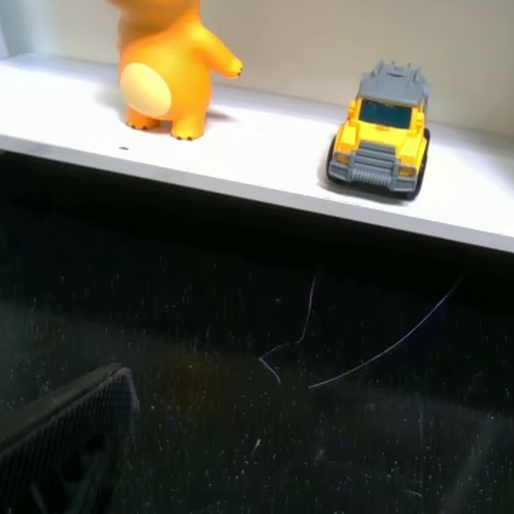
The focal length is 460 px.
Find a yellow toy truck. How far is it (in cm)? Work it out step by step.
Position in the image: (377, 154)
Opposite edges: (347, 118), (429, 137)
Size in pixels = sqrt((429 - 347)**2 + (137 - 118)**2) = 84 px
True size ~ 5.4 cm
Depth = focal length * true size / size in pixels = 460 * 5.4 / 84 = 29.6 cm
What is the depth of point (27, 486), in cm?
6.8
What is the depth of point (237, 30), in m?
0.435
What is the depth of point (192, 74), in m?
0.320
